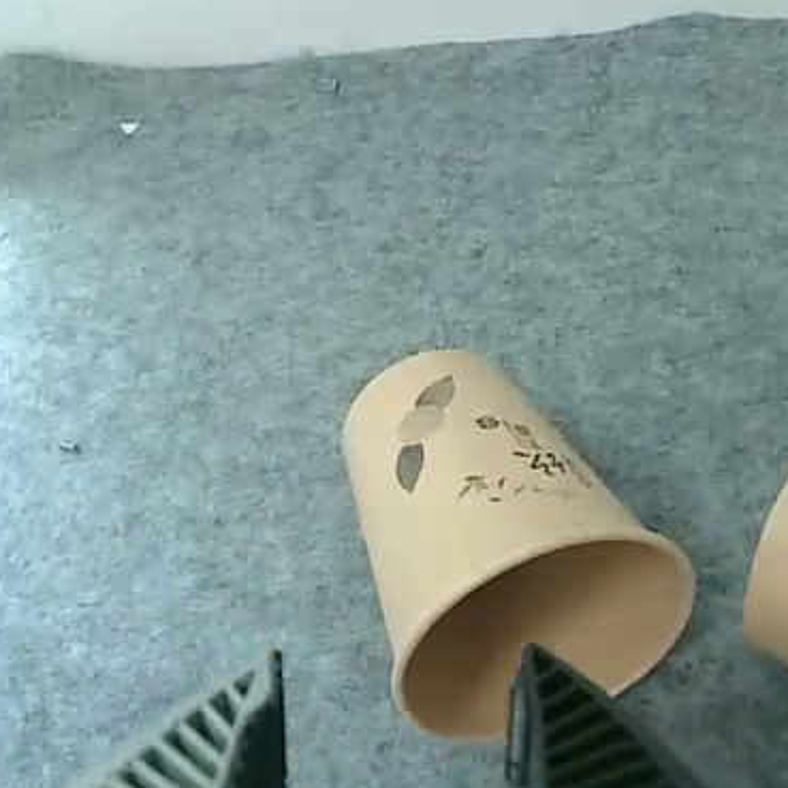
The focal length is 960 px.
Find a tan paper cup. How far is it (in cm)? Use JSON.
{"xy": [502, 530], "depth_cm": 20.3}
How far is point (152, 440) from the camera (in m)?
0.34
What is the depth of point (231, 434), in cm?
32.9
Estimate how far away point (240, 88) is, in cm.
43.2
